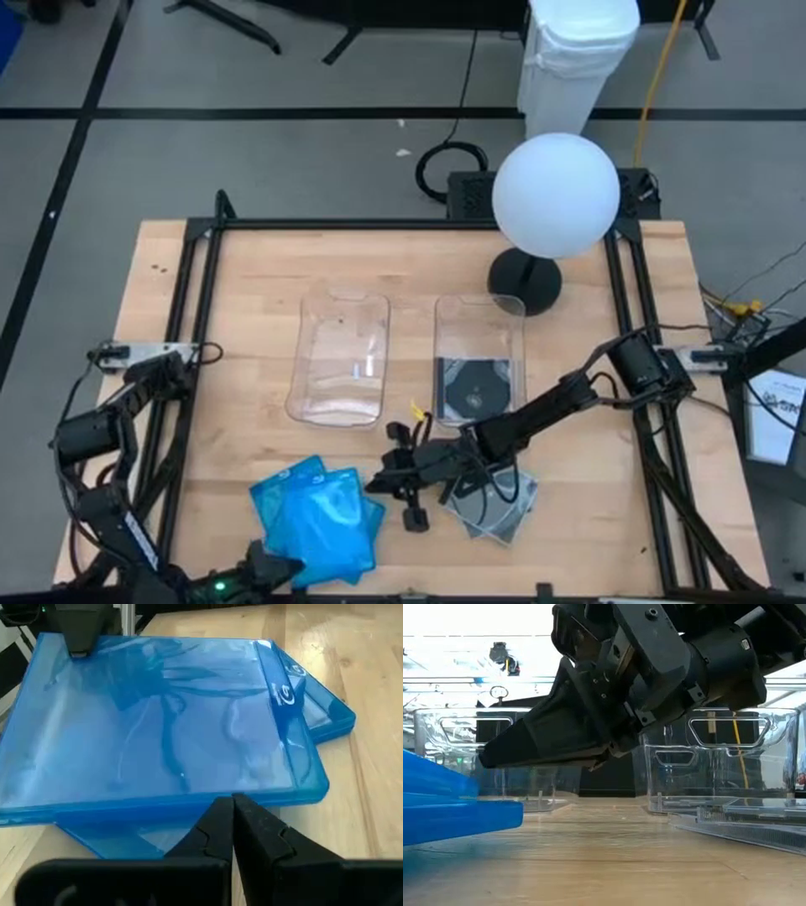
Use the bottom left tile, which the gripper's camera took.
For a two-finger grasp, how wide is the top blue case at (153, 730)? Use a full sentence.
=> The true width of the top blue case at (153, 730) is 6.7 inches.
